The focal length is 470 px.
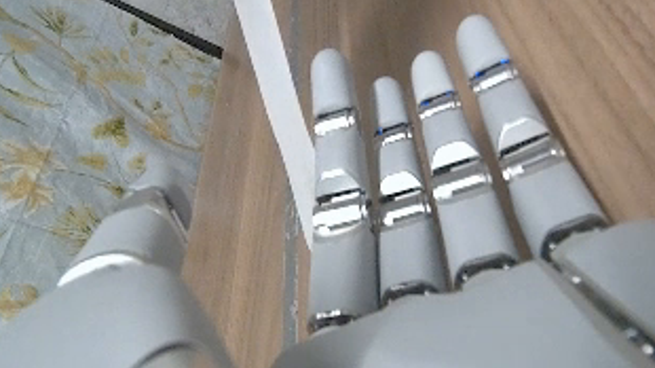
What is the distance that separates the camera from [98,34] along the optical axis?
0.747 metres

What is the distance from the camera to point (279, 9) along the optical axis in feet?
2.006

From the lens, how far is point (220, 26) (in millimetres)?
947

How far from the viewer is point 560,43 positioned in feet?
0.629

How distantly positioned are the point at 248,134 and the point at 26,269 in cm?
25.3

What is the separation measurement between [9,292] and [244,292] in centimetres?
24.7

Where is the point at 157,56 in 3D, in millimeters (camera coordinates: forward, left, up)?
(798, 282, 196)

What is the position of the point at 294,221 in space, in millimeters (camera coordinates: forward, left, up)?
(350, 24, -25)

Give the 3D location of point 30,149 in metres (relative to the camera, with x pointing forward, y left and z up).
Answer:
(0.567, 0.346, 0.037)

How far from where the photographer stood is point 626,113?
0.156m

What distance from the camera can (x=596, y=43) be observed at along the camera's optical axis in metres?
0.177

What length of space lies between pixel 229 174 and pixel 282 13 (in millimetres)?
203

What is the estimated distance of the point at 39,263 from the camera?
49.3cm

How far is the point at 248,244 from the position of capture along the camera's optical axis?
413 mm

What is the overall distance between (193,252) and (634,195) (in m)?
0.485

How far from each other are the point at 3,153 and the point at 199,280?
10.51 inches

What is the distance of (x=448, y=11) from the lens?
272 millimetres
